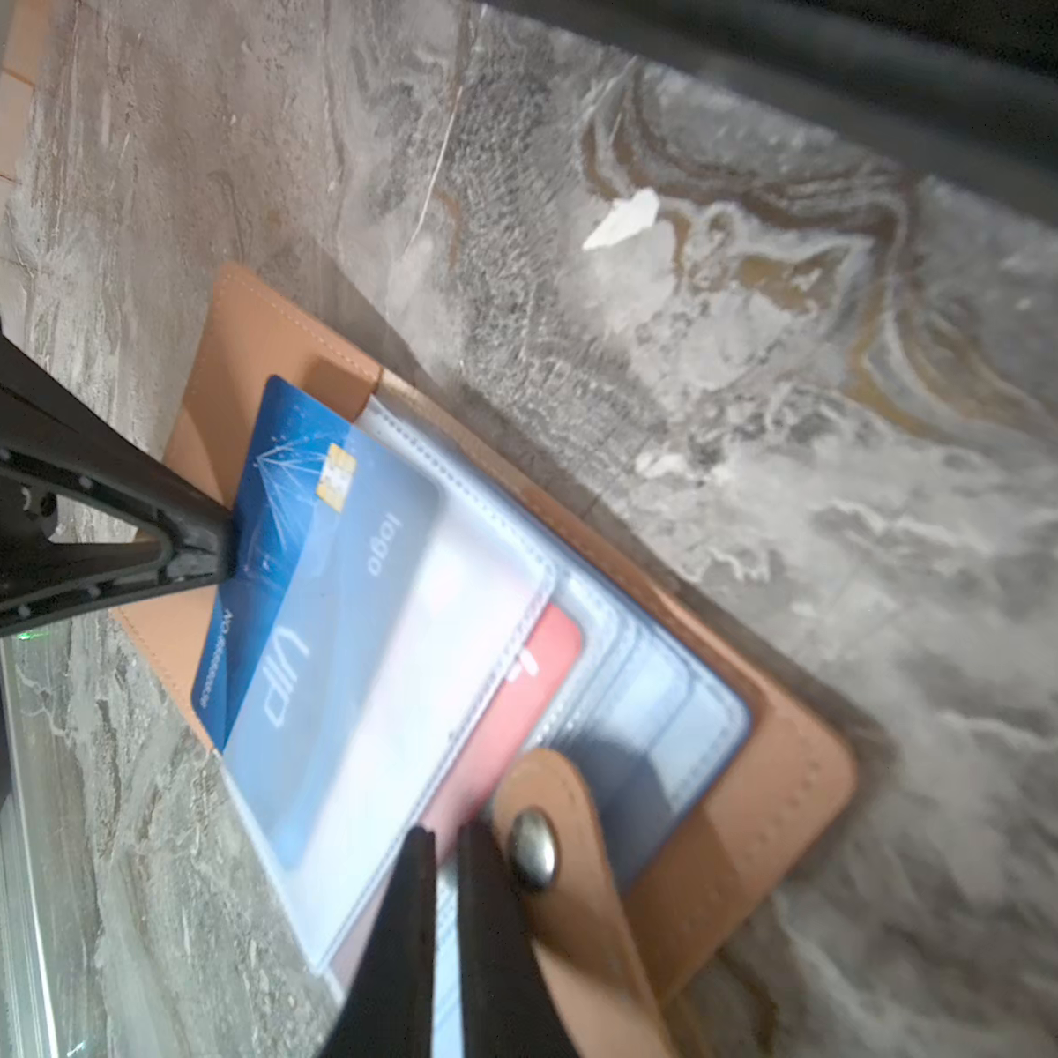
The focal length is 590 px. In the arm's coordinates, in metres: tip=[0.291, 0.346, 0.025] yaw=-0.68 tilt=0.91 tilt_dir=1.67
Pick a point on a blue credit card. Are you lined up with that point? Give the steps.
Blue credit card: at (339, 509)
Where the gripper would land, going straight down: (492, 833)
Gap right in the picture ~ -0.025 m
Gap up in the picture ~ 0.055 m
Picture right, in the arm's axes = (cos(yaw), sin(yaw)) = (cos(-0.68), sin(-0.68)) = (0.778, -0.629)
Picture up, in the arm's axes = (-sin(yaw), cos(yaw)) = (0.629, 0.778)
Move = gap right * picture right + gap up * picture up = -0.025 * (0.778, -0.629) + 0.055 * (0.629, 0.778) = (0.015, 0.059) m
Target = tip + move = (0.291, 0.346) + (0.015, 0.059) = (0.306, 0.405) m
Length of the move = sqrt(0.015**2 + 0.059**2) = 0.061 m
Lined up (within 0.02 m)? 0.061 >= 0.02, so no
